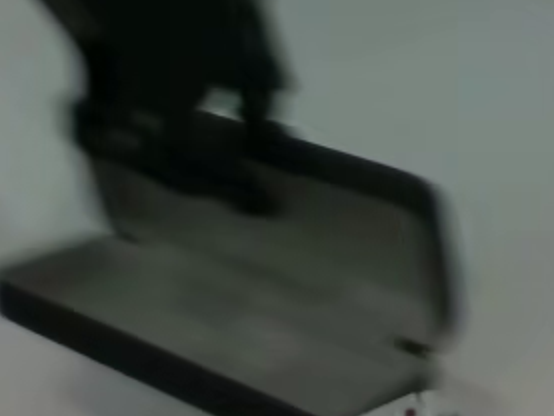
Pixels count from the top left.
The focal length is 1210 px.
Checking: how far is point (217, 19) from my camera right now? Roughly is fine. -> 396 mm
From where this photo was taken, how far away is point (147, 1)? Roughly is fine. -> 383 mm
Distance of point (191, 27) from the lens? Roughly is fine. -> 394 mm
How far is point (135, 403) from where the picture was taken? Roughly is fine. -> 498 mm
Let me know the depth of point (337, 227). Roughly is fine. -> 433 mm
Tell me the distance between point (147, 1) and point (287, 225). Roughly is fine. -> 103 mm
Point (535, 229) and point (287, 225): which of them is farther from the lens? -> point (535, 229)
